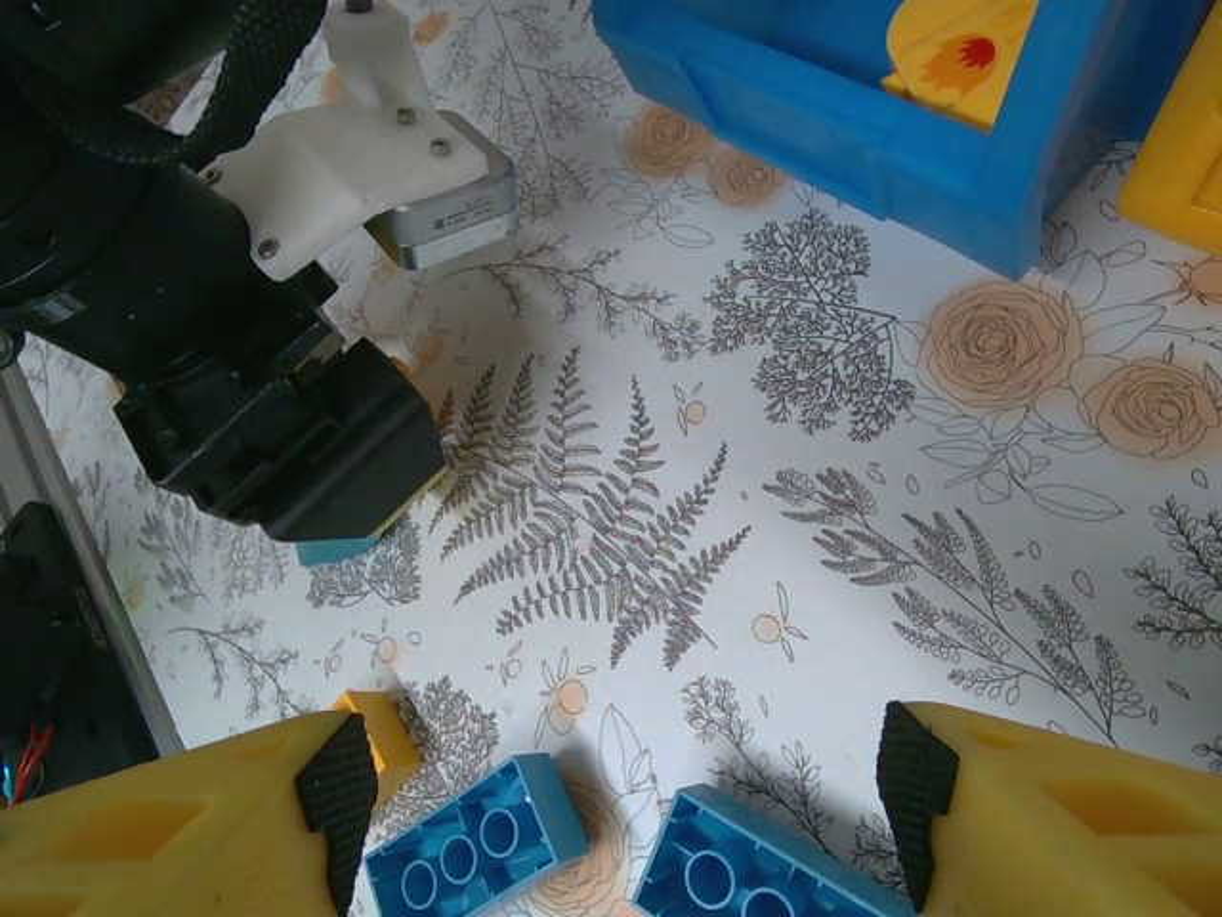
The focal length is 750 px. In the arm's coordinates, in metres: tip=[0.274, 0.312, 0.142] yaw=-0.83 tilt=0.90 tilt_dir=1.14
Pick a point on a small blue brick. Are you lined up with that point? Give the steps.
Small blue brick: pixel (510, 830)
Spot straight below the gripper: (831, 740)
Offset right in the picture ≈ -0.093 m
Offset up in the picture ≈ -0.023 m
Picture right, in the arm's axes = (cos(yaw), sin(yaw)) = (cos(-0.83), sin(-0.83)) = (0.675, -0.738)
Picture up, in the arm's axes = (-sin(yaw), cos(yaw)) = (0.738, 0.675)
Move = offset right * picture right + offset up * picture up = -0.093 * (0.675, -0.738) + (-0.023) * (0.738, 0.675) = (-0.080, 0.053) m
Goal = tip + move = (0.274, 0.312) + (-0.080, 0.053) = (0.194, 0.365) m
Distance to move = sqrt((-0.080)^2 + 0.053^2) = 0.096 m
Lined up (within 0.02 m)? 0.096 >= 0.02, so no
